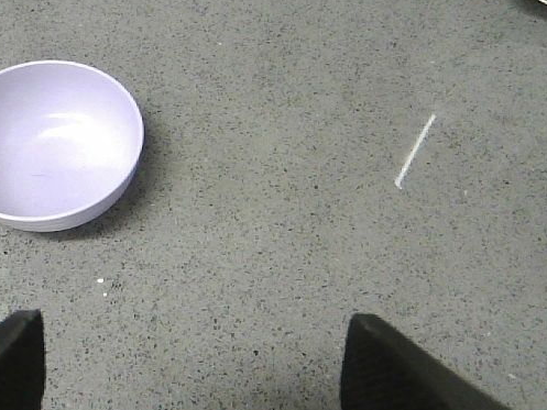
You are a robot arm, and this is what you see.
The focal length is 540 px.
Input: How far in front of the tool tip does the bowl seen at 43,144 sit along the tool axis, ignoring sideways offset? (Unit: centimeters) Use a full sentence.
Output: Looking down the gripper's axis, the fingertips are behind the bowl seen at 43,144 by 31 centimetres.
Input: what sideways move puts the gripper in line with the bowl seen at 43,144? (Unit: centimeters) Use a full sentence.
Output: Centering the tool tip on the bowl seen at 43,144 calls for a sideways translation of 11 centimetres to the left.
